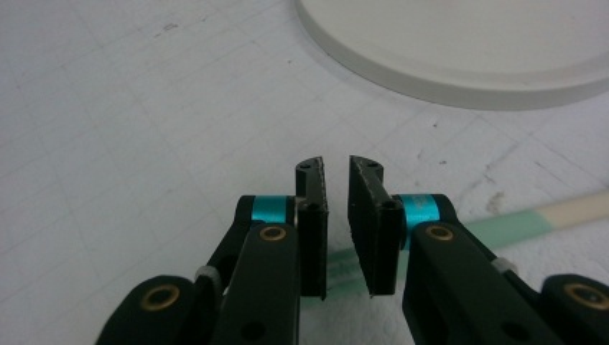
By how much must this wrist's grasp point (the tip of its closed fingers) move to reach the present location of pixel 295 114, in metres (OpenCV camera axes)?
(-0.013, -0.034, 0.036)

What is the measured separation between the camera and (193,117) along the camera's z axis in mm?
151

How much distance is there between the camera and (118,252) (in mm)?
119

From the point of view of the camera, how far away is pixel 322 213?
0.238 ft

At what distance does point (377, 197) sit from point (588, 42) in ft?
0.497

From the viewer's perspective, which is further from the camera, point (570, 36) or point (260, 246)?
point (570, 36)

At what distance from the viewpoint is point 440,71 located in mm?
141

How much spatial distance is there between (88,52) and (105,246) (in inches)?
5.02

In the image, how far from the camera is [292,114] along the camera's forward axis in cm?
14.8

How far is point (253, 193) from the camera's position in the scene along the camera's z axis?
5.04 inches

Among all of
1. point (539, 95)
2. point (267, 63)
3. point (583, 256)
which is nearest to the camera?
point (583, 256)

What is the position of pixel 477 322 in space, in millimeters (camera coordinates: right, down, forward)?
(26, 23, 46)

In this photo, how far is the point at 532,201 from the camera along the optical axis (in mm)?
120

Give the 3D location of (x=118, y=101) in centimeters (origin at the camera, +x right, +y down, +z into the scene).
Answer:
(-9.6, -3.6, 16.0)

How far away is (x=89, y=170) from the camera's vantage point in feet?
0.456

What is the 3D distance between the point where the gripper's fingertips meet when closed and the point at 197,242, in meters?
0.054

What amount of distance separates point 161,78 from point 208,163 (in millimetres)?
65

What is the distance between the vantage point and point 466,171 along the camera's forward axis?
0.128 meters

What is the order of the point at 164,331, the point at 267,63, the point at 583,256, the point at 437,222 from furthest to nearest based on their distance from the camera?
1. the point at 267,63
2. the point at 583,256
3. the point at 437,222
4. the point at 164,331

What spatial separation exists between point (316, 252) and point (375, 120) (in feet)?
0.283

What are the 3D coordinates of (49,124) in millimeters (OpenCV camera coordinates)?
(-127, -24, 155)

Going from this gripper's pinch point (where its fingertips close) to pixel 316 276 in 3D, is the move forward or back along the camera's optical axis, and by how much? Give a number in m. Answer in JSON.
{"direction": "back", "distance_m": 0.036}

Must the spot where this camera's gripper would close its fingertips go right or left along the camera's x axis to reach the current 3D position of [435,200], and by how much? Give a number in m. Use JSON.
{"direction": "right", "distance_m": 0.024}

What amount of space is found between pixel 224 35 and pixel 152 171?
9.4cm

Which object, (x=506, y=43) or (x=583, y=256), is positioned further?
(x=506, y=43)

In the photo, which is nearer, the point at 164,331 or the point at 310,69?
the point at 164,331
